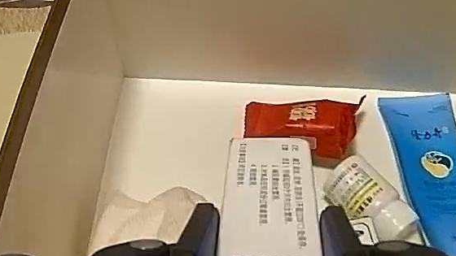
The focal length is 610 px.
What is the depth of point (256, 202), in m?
0.13
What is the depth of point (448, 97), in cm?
35.7
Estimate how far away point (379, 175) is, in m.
0.30
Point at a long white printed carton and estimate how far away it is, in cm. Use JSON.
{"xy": [268, 206], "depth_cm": 13.0}
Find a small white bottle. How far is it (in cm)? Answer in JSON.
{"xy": [367, 194], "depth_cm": 29.0}
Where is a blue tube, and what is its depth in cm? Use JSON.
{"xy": [440, 183], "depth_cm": 31.2}
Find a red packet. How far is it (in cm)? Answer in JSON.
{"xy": [300, 122], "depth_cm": 31.6}
